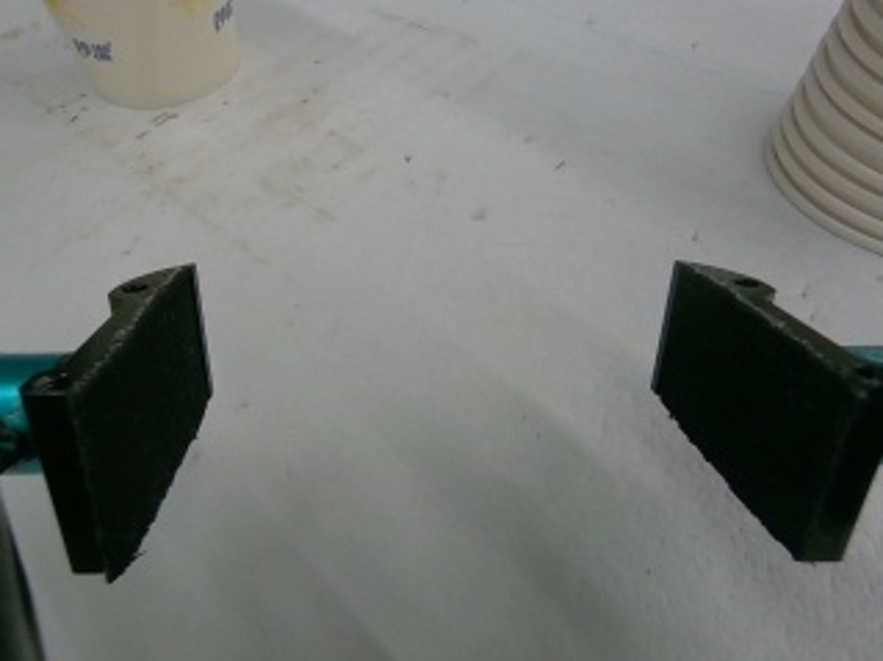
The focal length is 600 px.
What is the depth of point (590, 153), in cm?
17.4
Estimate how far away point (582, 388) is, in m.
0.127
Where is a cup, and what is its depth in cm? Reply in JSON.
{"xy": [153, 45], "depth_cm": 18.4}
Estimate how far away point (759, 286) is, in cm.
9.2
